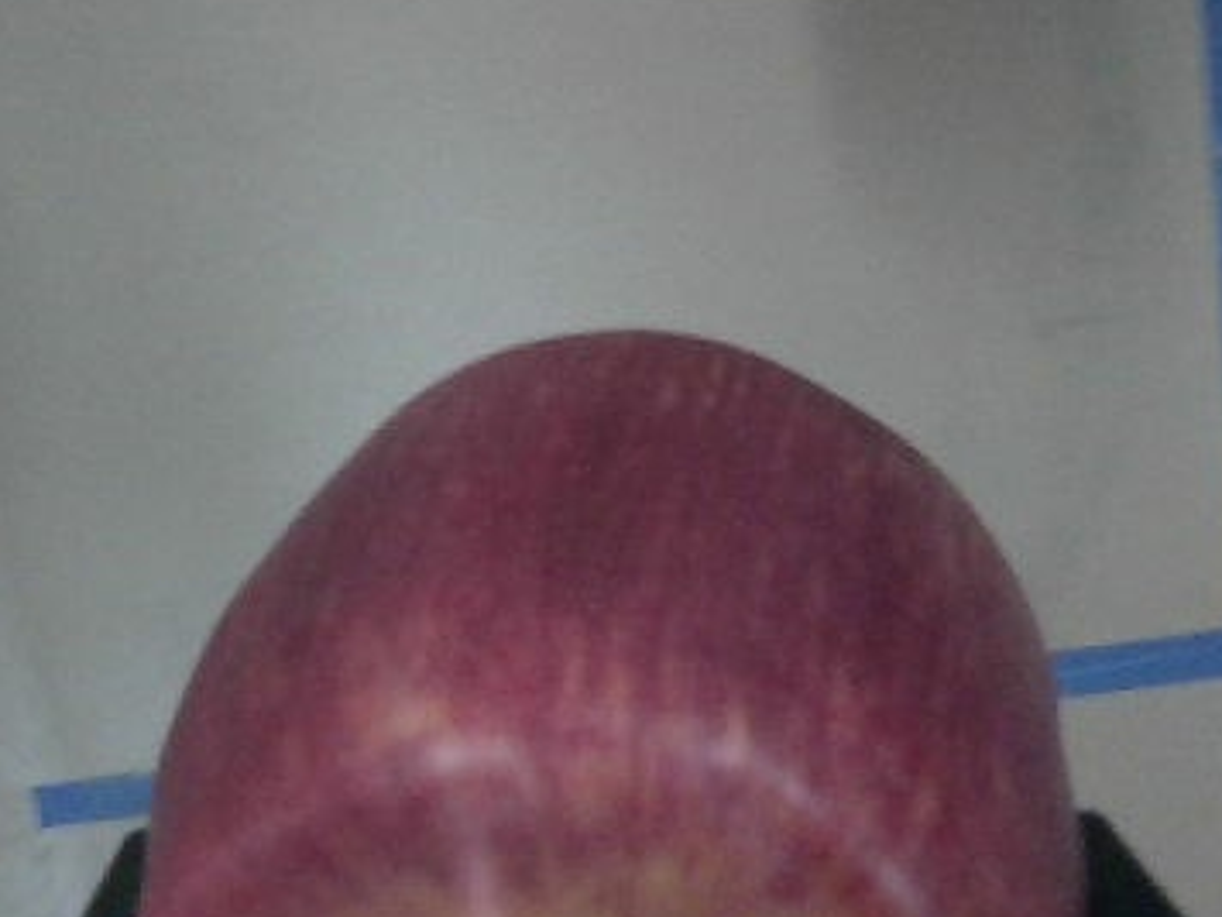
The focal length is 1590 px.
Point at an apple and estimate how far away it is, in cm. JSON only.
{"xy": [612, 784], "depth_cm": 11.7}
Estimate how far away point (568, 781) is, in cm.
11.7
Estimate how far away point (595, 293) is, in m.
0.291
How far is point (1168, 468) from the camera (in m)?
0.289
